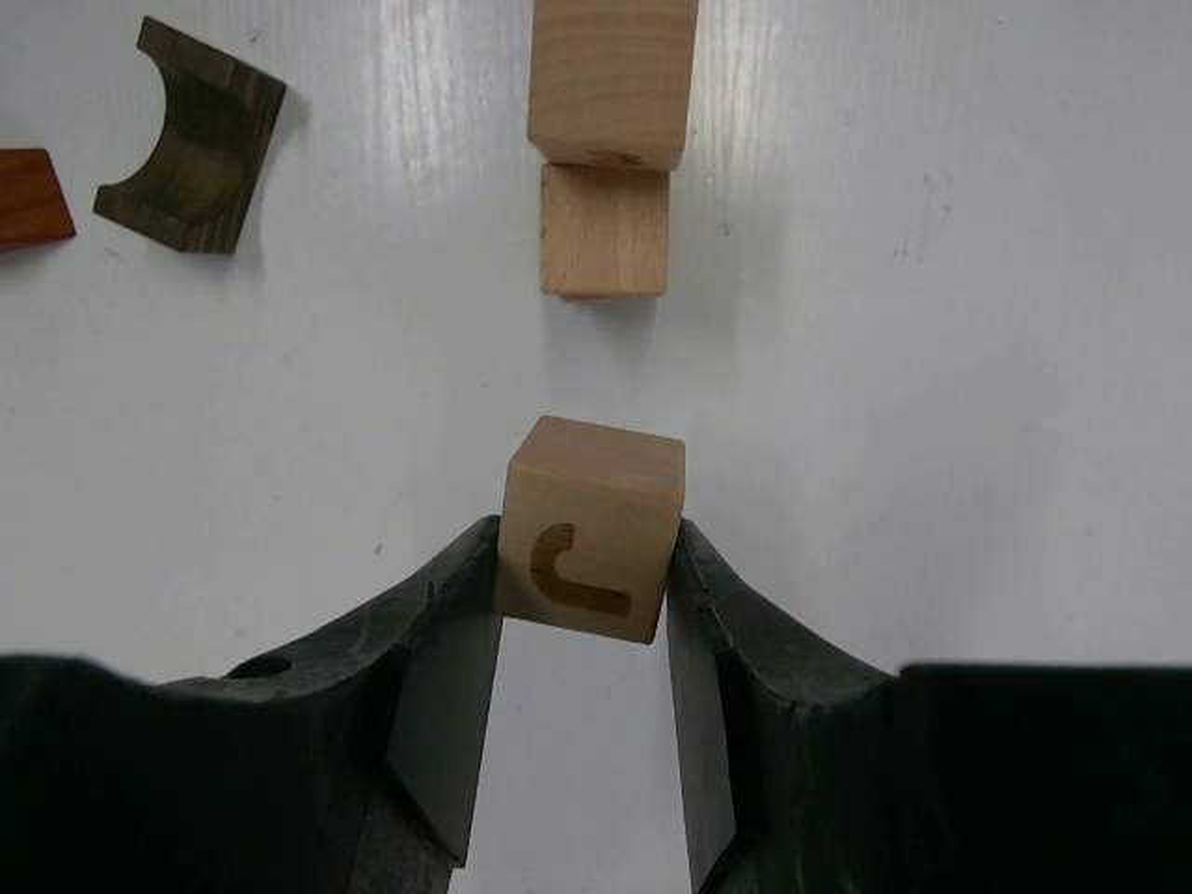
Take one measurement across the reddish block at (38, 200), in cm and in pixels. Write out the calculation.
Physical size ≈ 3.1 cm
Edge pixels: (38, 149), (38, 244)
Size in the image = 244 - 149 = 95 px
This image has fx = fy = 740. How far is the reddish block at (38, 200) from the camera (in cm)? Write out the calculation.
Depth = focal length * physical size / size in the image = 740 * 3.1 / 95 = 24.1 cm
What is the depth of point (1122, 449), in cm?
25.1
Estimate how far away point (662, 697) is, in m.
0.28
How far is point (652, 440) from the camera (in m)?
0.14
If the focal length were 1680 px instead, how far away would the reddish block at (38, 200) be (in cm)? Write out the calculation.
Depth = focal length * physical size / size in the image = 1680 * 3.1 / 95 = 54.8 cm
